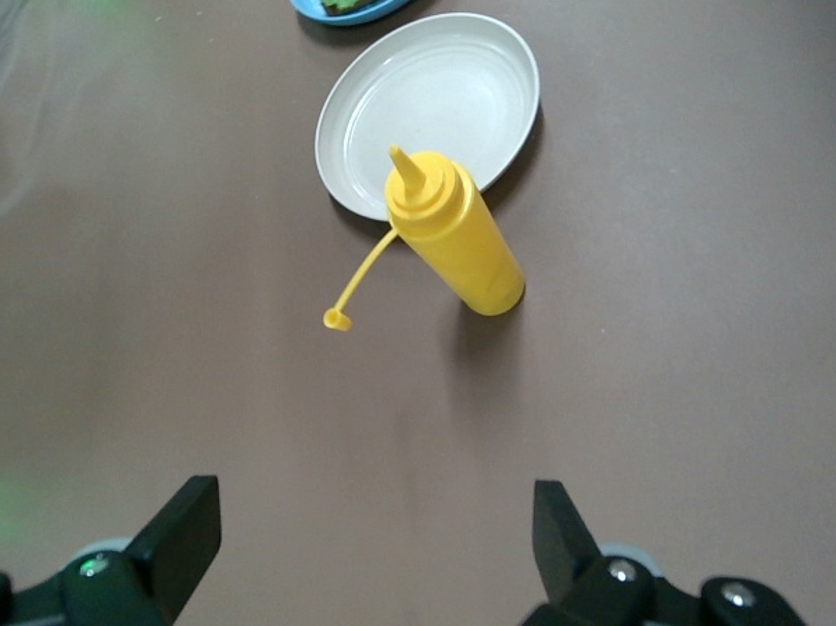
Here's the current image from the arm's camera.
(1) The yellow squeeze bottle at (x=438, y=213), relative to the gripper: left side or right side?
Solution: right
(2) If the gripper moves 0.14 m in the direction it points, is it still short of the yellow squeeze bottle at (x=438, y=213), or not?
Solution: no
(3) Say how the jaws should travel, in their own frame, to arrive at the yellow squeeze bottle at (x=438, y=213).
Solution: 0.023 m right; 0.088 m up; 0.111 m forward
